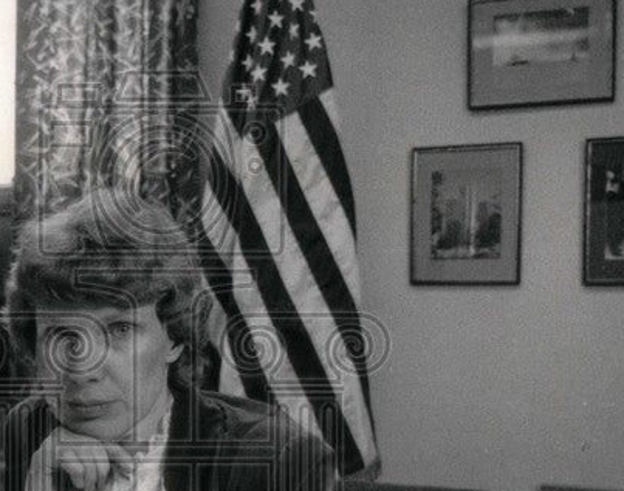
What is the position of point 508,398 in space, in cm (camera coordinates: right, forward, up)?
(50, 259, -40)

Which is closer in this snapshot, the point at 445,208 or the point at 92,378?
the point at 92,378

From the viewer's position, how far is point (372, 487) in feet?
4.30

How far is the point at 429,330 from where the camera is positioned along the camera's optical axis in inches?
105

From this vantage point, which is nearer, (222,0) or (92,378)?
(92,378)

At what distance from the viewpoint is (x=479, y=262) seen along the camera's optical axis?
2633 mm

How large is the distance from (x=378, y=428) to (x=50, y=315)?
184 centimetres

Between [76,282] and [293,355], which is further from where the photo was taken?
[293,355]

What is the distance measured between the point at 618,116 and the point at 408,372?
0.82 metres

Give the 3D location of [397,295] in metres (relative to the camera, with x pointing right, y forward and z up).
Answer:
(0.22, 2.69, -0.14)

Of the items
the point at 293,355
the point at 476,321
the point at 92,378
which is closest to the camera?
the point at 92,378

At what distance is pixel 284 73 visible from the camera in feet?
7.68

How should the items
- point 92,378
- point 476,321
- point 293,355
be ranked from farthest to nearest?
1. point 476,321
2. point 293,355
3. point 92,378

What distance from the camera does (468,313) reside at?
264 centimetres

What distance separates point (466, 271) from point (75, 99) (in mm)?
1151

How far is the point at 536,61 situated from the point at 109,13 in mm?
1119

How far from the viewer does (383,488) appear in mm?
1307

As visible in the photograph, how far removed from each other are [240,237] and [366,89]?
2.33ft

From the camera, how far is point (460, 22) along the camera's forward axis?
2.71m

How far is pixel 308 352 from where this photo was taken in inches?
87.2

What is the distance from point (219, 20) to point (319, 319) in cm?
107

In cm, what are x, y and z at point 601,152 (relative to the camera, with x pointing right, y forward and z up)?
(70, 258, 22)

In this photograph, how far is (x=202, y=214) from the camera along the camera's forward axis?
236cm
